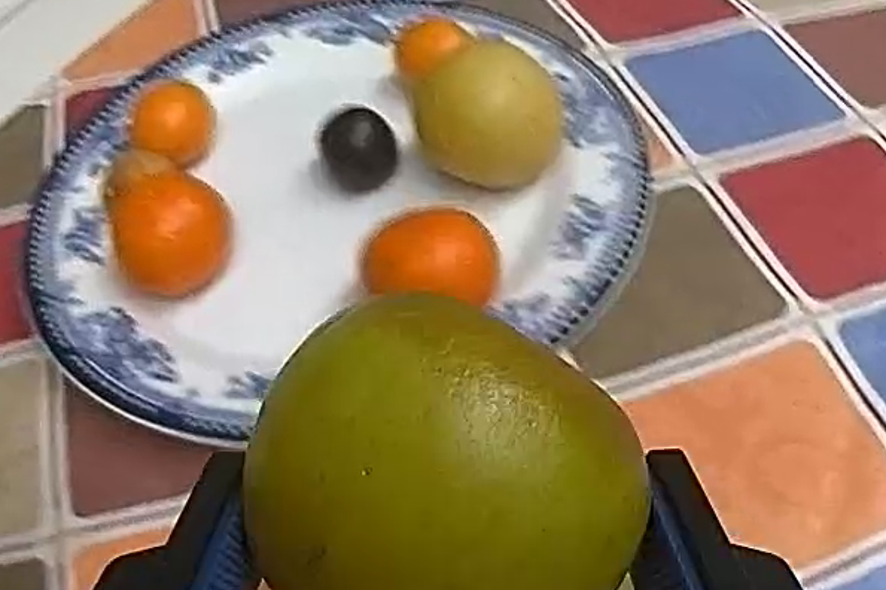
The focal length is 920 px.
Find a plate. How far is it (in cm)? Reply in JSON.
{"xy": [188, 367], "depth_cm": 26.1}
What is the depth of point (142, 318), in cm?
28.1
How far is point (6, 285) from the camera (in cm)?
30.7
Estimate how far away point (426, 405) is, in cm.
9.4
